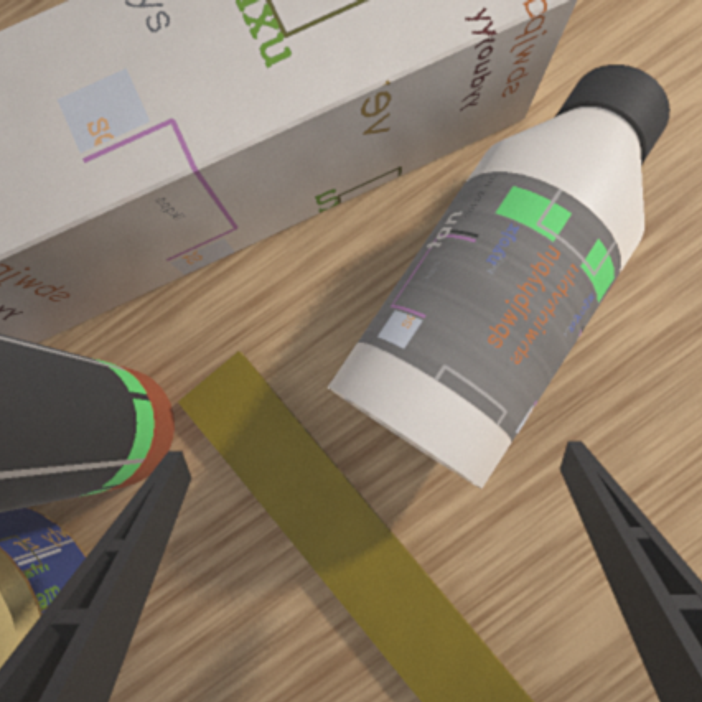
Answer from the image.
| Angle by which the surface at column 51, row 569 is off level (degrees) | 90 |
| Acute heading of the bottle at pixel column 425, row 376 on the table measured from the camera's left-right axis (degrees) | 56 |
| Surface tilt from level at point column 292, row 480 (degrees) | 0 |
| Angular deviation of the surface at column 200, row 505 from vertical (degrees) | 90 |
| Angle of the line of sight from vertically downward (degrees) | 11 |
